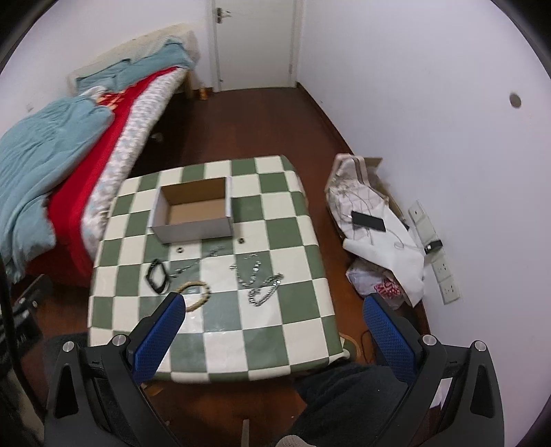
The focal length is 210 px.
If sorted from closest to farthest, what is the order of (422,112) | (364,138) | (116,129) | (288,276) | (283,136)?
(288,276) < (422,112) < (116,129) < (364,138) < (283,136)

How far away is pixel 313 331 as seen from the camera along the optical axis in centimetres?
37.6

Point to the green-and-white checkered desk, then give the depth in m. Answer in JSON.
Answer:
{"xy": [276, 339], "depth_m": 0.367}

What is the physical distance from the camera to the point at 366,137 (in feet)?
3.498

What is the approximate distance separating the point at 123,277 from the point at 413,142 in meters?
1.125

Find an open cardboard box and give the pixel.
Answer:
(195, 215)

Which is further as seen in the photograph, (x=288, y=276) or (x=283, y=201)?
(x=283, y=201)

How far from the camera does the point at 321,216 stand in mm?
1093

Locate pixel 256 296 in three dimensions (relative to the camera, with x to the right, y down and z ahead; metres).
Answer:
(-0.036, 0.124, 0.411)

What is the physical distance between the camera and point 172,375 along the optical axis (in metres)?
0.311

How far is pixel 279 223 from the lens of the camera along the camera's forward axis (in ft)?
1.651

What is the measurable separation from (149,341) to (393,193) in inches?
43.26

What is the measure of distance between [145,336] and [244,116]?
188.9cm

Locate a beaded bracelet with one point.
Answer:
(197, 295)

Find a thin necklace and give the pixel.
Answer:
[195,263]

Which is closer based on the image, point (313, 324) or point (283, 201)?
point (313, 324)

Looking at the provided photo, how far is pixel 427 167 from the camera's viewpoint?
664 millimetres

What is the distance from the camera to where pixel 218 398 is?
622 mm

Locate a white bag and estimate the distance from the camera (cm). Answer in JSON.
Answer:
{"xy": [355, 193], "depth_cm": 90.2}

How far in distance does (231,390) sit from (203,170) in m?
0.795

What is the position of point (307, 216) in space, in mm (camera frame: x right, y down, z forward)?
(80, -42, 518)

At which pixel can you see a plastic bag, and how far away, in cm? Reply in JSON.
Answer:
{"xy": [379, 285], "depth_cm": 72.5}

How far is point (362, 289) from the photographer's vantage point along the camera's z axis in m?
0.799
